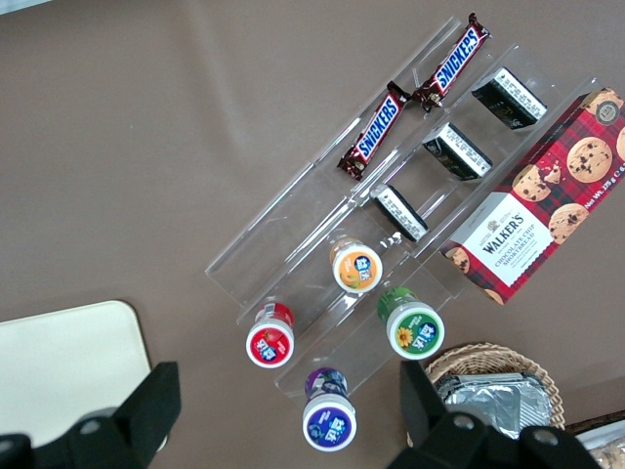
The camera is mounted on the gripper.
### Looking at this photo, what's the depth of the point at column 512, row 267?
About 39.4 centimeters.

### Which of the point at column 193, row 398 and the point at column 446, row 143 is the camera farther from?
The point at column 193, row 398.

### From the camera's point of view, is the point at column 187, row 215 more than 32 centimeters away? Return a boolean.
True

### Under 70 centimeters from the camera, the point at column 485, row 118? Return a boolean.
True

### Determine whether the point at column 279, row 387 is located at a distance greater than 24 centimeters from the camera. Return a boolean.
True

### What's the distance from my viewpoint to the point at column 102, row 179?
About 55.2 centimeters.

